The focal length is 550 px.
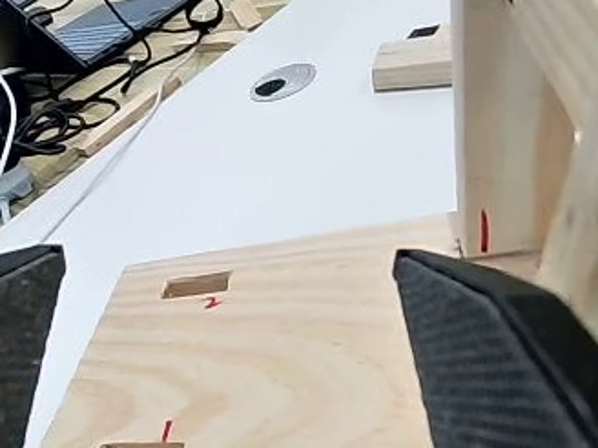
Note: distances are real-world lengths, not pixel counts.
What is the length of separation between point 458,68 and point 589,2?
3.08 inches

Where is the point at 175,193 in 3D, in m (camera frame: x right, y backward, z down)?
(-0.089, -0.392, -0.022)

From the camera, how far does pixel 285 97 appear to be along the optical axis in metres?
0.456

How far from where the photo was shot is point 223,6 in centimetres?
74.3

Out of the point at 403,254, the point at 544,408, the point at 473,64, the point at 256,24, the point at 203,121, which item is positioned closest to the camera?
the point at 544,408

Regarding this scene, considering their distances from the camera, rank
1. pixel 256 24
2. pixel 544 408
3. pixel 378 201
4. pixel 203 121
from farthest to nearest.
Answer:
pixel 256 24 → pixel 203 121 → pixel 378 201 → pixel 544 408

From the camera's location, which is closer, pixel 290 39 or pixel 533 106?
pixel 533 106

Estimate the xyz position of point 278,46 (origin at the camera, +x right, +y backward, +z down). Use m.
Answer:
(-0.022, -0.548, -0.173)

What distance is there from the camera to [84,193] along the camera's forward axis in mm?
436

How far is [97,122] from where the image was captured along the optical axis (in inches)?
21.95

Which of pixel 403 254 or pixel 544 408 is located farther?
pixel 403 254

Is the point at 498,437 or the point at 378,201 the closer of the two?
the point at 498,437

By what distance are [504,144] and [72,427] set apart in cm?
20.0

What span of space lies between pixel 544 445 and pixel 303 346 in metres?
0.158

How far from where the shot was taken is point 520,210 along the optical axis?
21.8 centimetres

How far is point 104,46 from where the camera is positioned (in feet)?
2.518

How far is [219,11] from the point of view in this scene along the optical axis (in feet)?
2.383

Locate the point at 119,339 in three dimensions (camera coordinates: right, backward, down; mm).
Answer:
(-85, -250, 55)

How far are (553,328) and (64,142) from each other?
21.86 inches

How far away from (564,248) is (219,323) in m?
0.159

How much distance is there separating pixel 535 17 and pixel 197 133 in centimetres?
33.9

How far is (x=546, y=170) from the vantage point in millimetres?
209

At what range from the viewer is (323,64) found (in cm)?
48.0
